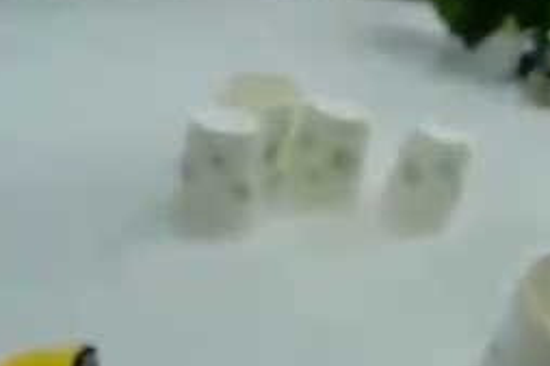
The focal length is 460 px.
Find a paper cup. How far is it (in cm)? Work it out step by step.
Pixel: (219, 167)
Edge pixels: (179, 170), (259, 176)
Size in the image = √((259 - 179)² + (176 - 170)²) = 80 px
Real size ≈ 5.7 cm
Distance from the camera = focal length · real size / size in the image = 460 · 5.7 / 80 = 32.8 cm
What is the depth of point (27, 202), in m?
0.30
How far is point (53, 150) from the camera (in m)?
0.36
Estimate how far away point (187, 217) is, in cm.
32.7
